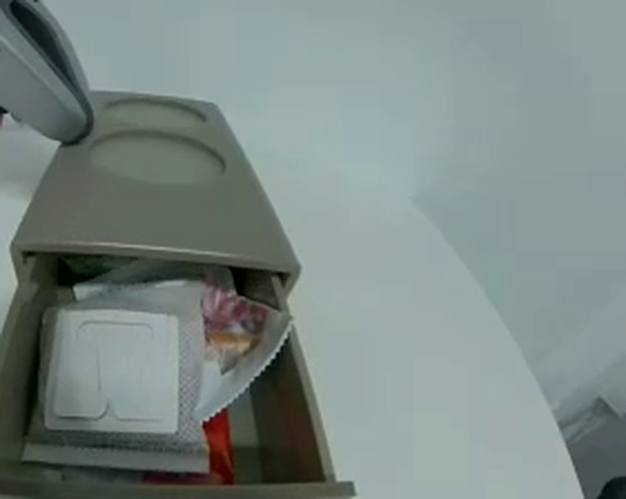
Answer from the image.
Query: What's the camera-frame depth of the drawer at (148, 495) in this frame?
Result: 6 cm
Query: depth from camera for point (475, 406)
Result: 26 cm
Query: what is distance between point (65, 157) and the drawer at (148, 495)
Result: 18 cm
